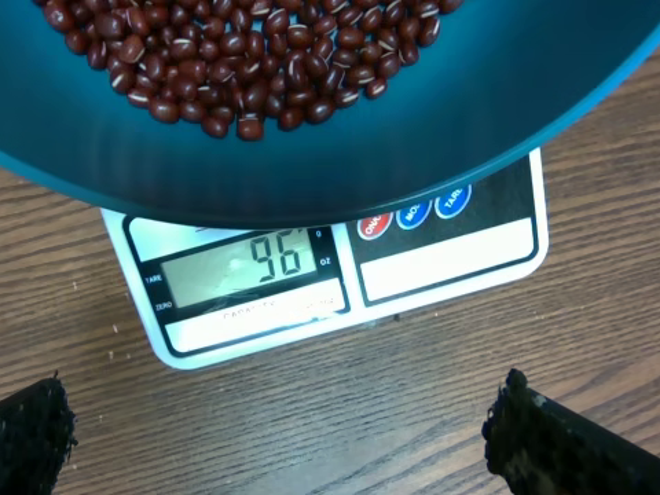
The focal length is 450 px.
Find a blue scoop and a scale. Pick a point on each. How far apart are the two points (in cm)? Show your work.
Blue scoop: at (525, 61), depth: about 9.4 cm
Scale: at (241, 290), depth: about 16.0 cm
Difference across the image: about 8.7 cm
Depth difference = 16.0 - 9.4 = 6.6 cm
Distance = sqrt(difference across the image^2 + depth difference^2) = sqrt(8.7^2 + 6.6^2) = 10.9 cm
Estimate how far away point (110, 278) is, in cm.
17.3
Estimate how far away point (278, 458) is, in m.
0.19
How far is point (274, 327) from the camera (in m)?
0.16
